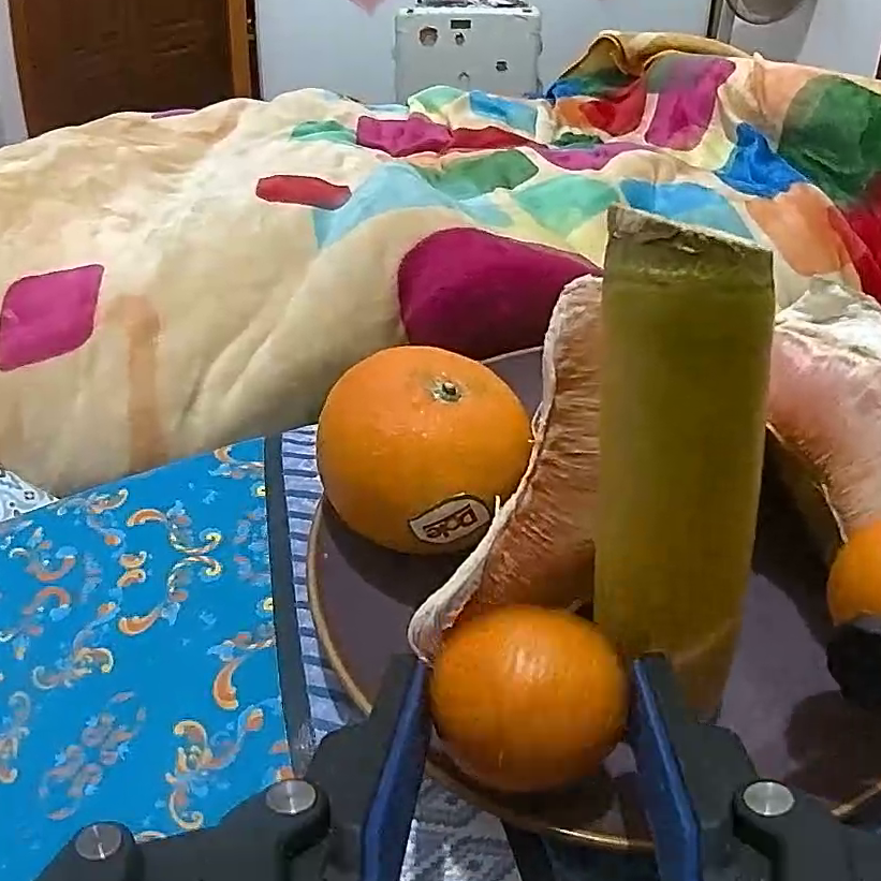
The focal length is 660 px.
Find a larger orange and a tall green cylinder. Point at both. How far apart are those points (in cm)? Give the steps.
Larger orange: at (420, 437), depth ≈ 16.4 cm
Tall green cylinder: at (688, 300), depth ≈ 10.7 cm
Gap in the image plane ≈ 5.8 cm
Depth gap = 16.4 − 10.7 = 5.7 cm
Straight-line distance = √(gap in the image plane² + depth gap²) = √(5.8² + 5.7²) = 8.1 cm
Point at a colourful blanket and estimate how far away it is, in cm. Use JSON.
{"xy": [133, 291], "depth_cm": 37.7}
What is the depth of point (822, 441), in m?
0.162
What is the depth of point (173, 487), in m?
0.218
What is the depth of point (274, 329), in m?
0.377
